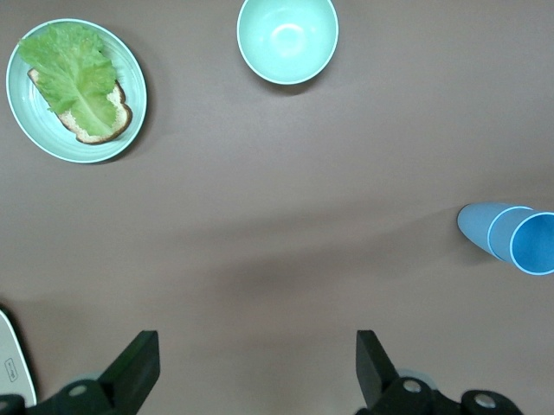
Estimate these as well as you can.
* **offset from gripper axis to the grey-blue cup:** right: 0.294 meters, then up: 0.015 meters
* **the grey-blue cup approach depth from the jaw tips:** 0.241 meters
